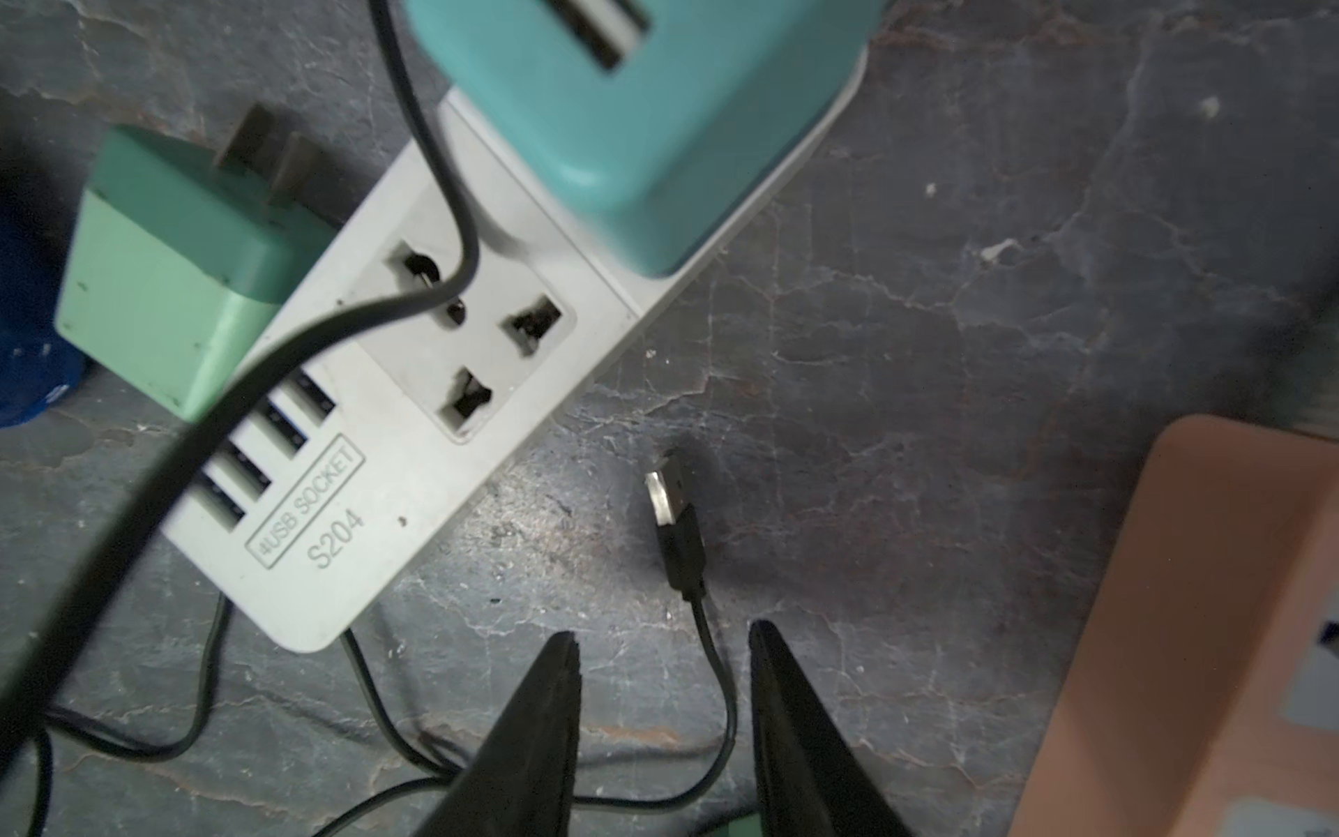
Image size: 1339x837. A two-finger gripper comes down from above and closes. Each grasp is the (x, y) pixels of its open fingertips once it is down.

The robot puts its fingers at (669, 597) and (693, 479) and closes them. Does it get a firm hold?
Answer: No

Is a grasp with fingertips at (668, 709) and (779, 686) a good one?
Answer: No

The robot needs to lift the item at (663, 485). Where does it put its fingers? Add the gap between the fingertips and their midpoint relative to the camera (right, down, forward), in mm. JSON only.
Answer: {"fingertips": [[626, 573], [745, 556]], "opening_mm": 32, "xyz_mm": [7, 39, 123]}

